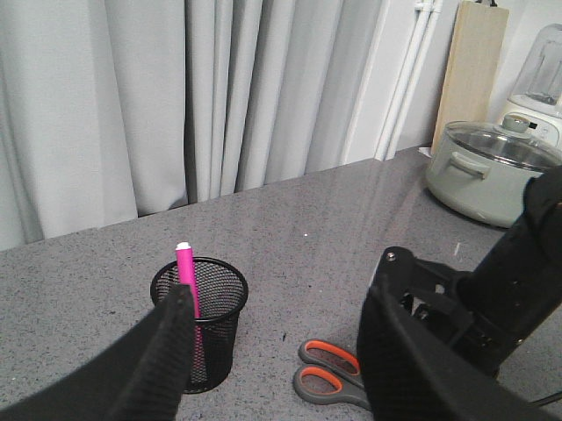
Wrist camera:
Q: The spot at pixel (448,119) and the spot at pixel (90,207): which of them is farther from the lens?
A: spot at pixel (448,119)
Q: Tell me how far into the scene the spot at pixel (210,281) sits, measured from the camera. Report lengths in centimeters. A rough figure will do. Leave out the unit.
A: 43
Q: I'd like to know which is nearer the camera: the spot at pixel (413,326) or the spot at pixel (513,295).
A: spot at pixel (413,326)
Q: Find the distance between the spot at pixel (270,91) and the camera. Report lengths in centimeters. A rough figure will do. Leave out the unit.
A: 73
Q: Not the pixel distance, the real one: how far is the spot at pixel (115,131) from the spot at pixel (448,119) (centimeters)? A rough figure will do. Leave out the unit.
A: 90
